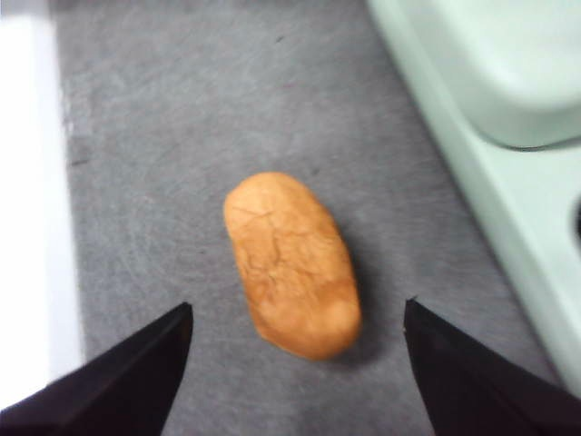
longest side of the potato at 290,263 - 8.9 cm
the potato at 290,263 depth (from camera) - 17.6 cm
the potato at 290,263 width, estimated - 5.0 cm
